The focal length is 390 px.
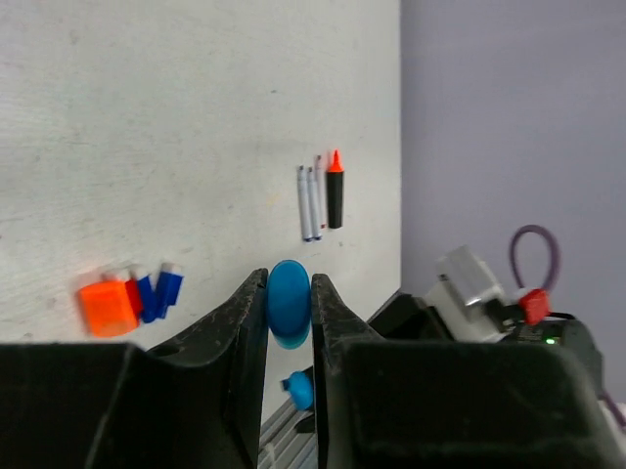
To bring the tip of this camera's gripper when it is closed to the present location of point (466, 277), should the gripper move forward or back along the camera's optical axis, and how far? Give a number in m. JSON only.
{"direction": "forward", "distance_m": 0.103}

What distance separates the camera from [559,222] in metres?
0.673

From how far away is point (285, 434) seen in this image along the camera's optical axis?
439 millimetres

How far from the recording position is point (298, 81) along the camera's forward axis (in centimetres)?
41.7

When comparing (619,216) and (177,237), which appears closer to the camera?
(177,237)

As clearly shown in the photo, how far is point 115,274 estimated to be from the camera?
24.2 centimetres

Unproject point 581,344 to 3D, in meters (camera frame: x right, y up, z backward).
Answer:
(0.208, -0.080, -0.286)

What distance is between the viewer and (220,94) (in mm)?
318

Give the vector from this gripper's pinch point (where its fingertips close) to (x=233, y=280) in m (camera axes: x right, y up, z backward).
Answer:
(-0.060, -0.022, -0.200)

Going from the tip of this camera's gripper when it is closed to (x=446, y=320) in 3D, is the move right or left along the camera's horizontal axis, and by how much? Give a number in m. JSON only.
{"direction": "right", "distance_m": 0.111}

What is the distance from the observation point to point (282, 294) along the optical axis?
12.6 cm

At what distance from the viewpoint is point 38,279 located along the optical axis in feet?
0.686

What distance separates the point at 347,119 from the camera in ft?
1.731

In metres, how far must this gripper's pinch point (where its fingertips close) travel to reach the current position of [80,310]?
0.156

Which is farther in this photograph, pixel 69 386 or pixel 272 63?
pixel 272 63

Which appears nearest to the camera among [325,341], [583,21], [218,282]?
[325,341]

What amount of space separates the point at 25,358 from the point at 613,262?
2.706ft

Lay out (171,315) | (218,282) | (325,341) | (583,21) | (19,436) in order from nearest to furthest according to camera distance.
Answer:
(19,436), (325,341), (171,315), (218,282), (583,21)

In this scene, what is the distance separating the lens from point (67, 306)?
22.4 cm

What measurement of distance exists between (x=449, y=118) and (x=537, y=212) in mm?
234

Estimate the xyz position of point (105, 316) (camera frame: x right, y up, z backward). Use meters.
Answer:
(-0.120, -0.047, -0.229)

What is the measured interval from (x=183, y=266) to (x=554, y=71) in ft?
2.209

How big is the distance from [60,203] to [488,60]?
71.1cm

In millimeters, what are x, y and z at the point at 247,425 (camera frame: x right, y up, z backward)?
(-10, -31, -64)

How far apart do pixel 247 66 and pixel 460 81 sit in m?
0.507

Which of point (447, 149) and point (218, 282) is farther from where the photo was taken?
point (447, 149)

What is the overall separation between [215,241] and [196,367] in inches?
11.49
